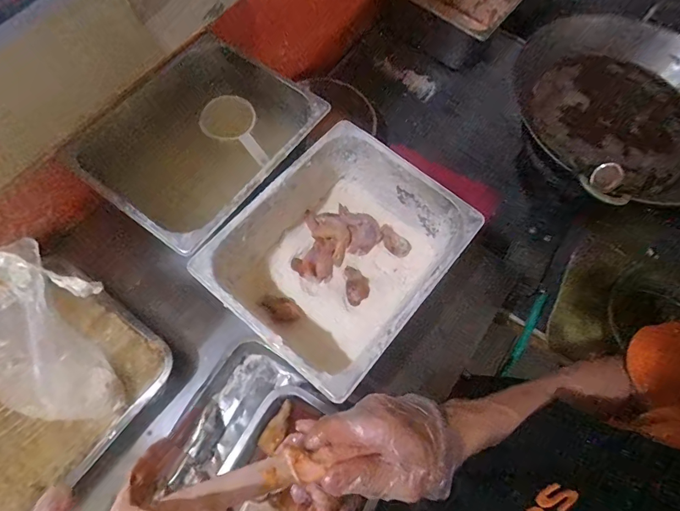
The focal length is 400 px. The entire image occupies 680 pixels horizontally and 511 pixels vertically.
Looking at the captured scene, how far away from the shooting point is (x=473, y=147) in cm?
99.4

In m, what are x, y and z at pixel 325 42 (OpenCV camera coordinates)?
(-0.030, -0.449, 0.845)

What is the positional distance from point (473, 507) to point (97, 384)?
0.46 meters

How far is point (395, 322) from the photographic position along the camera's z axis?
499mm

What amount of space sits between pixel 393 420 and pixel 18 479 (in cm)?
50.8

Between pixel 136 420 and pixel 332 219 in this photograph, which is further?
pixel 332 219

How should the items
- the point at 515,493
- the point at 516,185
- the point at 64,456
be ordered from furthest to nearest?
the point at 516,185
the point at 64,456
the point at 515,493

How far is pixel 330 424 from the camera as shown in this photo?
0.997 ft

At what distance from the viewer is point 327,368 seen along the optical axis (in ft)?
1.92

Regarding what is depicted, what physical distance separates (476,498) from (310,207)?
46.6 cm

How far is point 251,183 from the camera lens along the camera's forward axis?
0.57m

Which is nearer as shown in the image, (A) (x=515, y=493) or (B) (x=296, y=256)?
(A) (x=515, y=493)

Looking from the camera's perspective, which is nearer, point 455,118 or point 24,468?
point 24,468

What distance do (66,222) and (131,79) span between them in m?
0.24

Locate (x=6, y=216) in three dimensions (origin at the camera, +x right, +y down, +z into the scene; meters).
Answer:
(-0.471, -0.055, 0.567)

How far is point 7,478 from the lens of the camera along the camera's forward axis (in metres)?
0.50

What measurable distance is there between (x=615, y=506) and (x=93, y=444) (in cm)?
58.4

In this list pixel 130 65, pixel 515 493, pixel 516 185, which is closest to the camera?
pixel 515 493

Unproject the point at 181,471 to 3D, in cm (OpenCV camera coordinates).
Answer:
(-21.5, 29.3, 54.4)

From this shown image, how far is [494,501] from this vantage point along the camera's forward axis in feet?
1.28

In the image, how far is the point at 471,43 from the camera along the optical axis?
85.7cm

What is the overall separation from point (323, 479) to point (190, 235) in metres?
0.36

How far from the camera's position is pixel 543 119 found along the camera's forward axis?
691 millimetres
